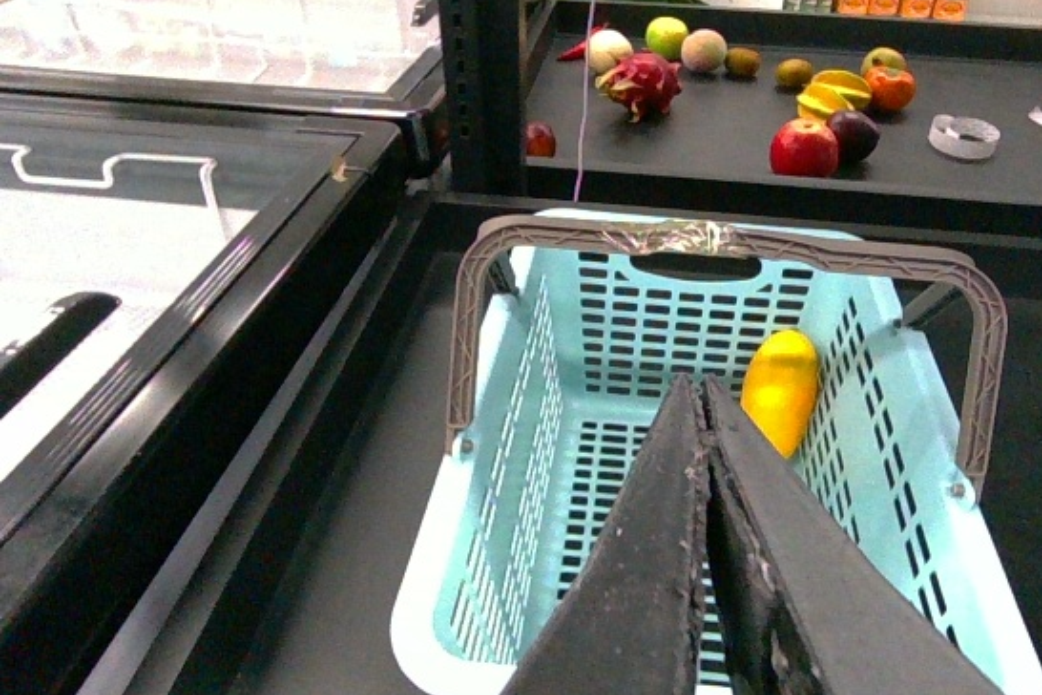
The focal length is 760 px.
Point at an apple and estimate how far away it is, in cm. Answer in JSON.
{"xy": [804, 146], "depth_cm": 107.7}
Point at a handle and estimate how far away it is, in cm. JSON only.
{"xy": [693, 237], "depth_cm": 39.1}
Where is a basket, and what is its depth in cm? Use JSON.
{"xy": [575, 356], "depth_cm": 69.3}
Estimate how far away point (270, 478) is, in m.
0.557
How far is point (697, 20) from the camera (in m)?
1.564
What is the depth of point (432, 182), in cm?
94.0
